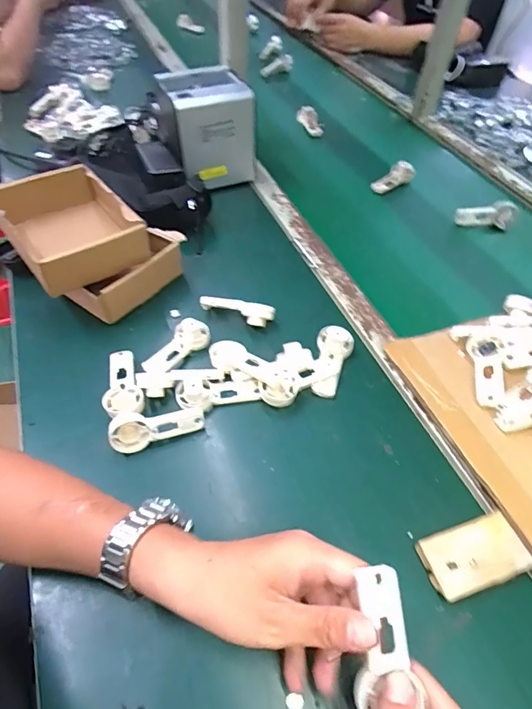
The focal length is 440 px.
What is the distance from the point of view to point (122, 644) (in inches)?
13.52

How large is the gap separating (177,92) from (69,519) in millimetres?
614

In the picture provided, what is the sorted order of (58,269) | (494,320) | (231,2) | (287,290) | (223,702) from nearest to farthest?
(223,702), (58,269), (494,320), (287,290), (231,2)

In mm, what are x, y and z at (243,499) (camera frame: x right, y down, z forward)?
(-21, 140, 420)

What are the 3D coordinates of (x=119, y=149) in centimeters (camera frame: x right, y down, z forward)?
(-25.9, -36.3, 77.6)

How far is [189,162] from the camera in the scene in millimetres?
716

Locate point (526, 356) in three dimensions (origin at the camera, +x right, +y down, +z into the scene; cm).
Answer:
(29.5, 0.2, 49.6)

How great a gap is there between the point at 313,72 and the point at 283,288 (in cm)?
90.7

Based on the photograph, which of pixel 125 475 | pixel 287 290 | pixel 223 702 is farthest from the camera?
pixel 287 290

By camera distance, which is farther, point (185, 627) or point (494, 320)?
point (494, 320)

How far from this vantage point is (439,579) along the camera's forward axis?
0.365m

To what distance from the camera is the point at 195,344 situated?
1.721 ft

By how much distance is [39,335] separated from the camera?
0.581m

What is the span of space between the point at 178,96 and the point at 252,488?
575 mm

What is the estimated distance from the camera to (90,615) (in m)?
0.357

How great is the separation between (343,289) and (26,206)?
448 mm

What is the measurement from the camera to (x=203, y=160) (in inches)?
28.56

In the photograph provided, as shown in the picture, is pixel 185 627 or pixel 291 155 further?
pixel 291 155

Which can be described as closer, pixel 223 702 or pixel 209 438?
pixel 223 702

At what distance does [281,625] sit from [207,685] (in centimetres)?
11.6

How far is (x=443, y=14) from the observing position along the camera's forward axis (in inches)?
32.91

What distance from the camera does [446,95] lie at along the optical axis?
1.086m

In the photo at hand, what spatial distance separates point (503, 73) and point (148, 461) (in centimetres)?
134.7
